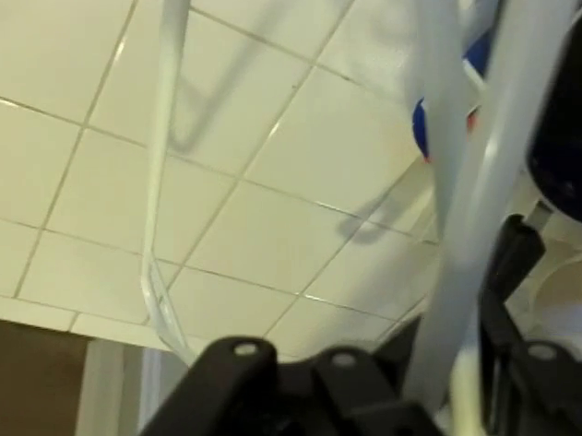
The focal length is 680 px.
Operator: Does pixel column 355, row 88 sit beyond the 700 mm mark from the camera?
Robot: no
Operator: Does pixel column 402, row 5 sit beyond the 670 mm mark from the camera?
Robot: no
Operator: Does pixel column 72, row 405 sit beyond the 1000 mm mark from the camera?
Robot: yes
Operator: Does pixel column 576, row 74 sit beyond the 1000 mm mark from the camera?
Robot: no
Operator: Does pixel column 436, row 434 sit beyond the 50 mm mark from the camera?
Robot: yes
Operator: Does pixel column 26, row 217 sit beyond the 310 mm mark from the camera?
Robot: yes
